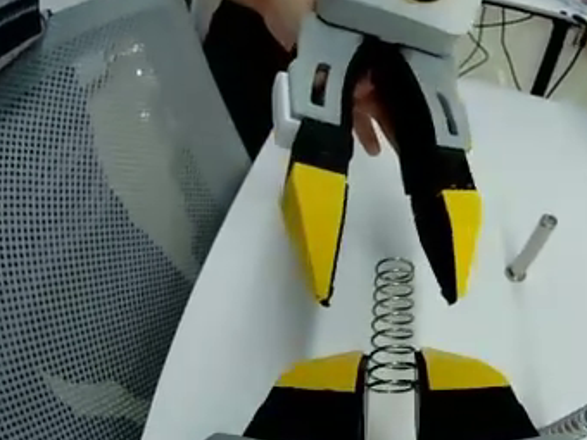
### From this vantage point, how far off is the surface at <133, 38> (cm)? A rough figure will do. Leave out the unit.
21

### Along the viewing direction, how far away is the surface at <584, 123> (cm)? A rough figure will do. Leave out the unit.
41

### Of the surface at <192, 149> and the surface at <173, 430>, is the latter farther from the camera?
no

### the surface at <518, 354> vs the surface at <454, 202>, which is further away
surface at <518, 354>

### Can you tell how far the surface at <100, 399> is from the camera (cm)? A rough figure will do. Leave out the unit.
18

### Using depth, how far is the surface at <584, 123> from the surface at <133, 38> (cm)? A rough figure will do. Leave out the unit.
59

